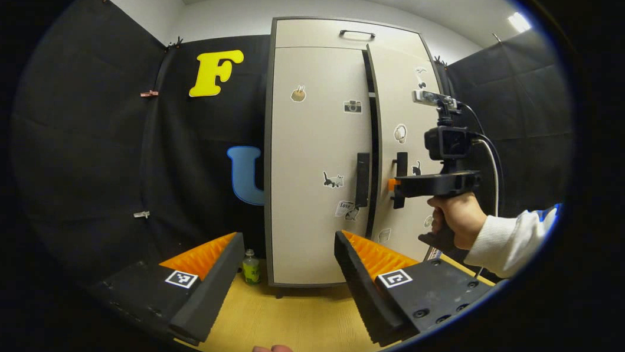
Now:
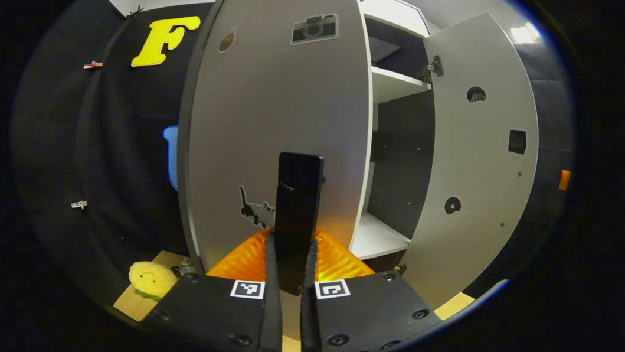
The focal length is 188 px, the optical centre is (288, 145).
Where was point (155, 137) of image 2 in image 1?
[219, 156]
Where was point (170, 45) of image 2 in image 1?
[222, 78]
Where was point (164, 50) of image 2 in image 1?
[218, 82]
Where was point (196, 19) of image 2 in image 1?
[240, 53]
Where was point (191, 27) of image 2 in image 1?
[237, 61]
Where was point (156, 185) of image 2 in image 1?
[220, 195]
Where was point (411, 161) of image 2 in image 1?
hidden
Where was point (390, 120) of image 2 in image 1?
hidden
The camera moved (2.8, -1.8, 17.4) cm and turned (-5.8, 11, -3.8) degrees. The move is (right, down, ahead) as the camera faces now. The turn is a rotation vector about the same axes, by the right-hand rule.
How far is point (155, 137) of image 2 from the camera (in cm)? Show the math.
In image 1: (219, 156)
Lens distortion: too large to triangulate
Depth by eye ≈ 58.8 cm
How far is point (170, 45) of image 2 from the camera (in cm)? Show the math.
In image 1: (222, 78)
Lens distortion: too large to triangulate
Depth by eye ≈ 57.0 cm
